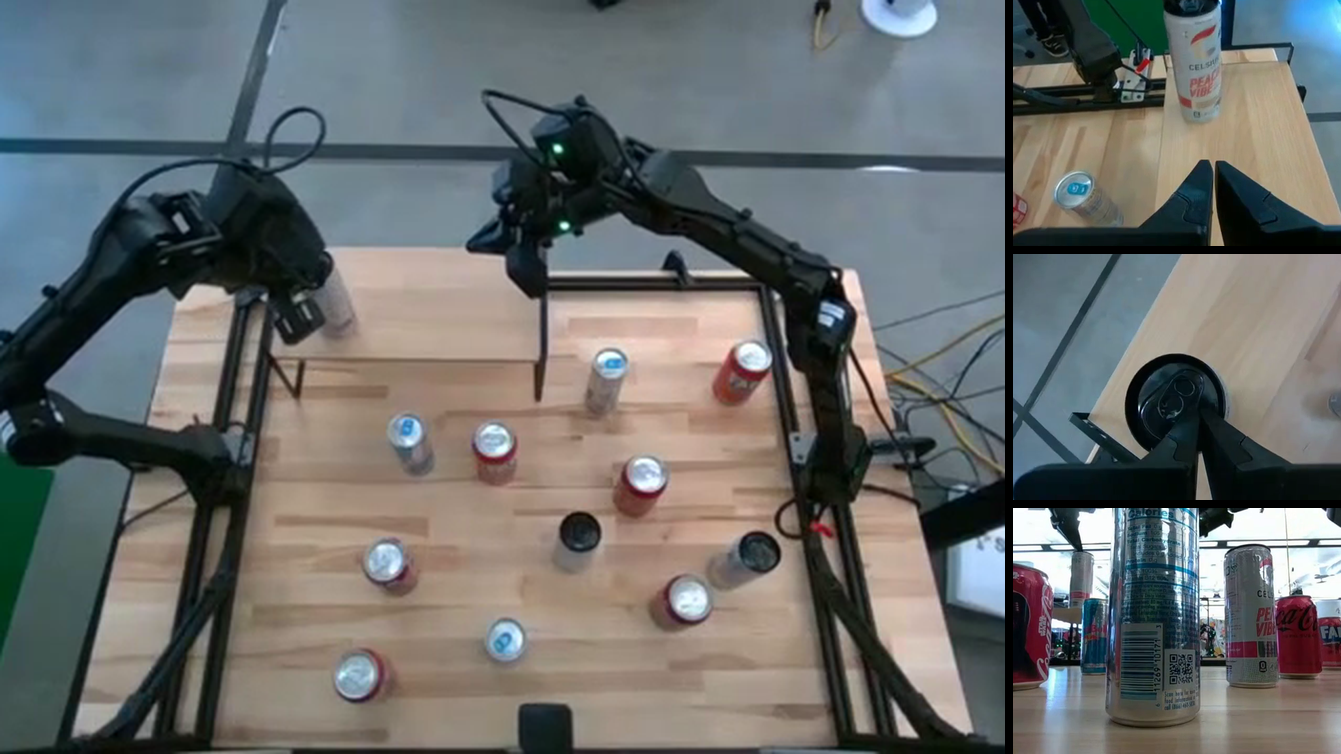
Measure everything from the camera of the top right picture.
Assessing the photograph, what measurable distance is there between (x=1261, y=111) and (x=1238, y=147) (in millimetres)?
69

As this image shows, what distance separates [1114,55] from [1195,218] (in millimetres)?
496

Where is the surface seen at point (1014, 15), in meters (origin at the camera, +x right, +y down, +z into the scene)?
(-1.650, -1.094, 2.794)

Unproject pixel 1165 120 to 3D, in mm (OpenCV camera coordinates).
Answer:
(-15, -3, 372)

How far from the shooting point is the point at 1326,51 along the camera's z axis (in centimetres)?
192.9

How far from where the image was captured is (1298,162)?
0.985 feet

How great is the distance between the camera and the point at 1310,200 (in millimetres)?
269

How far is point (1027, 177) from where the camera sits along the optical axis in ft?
1.70

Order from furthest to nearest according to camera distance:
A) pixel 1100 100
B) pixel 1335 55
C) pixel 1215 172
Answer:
pixel 1335 55 > pixel 1100 100 > pixel 1215 172

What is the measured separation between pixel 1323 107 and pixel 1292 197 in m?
1.52

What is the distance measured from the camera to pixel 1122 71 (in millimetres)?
663

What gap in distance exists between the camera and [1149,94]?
597 millimetres

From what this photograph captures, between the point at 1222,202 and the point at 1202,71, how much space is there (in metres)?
0.24

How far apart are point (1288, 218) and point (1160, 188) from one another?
256mm

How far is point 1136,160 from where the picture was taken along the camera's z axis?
20.12 inches

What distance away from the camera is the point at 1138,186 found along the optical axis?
47.4 cm

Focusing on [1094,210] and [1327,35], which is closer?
[1094,210]

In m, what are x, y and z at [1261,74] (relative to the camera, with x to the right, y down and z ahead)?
(0.133, -0.076, 0.406)

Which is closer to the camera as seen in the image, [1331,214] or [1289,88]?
[1331,214]

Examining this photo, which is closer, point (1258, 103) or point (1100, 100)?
point (1258, 103)

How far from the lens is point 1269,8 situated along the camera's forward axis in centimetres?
246.5

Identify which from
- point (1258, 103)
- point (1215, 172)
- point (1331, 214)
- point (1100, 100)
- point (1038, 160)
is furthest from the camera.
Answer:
point (1100, 100)

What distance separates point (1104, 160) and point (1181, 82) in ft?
0.89
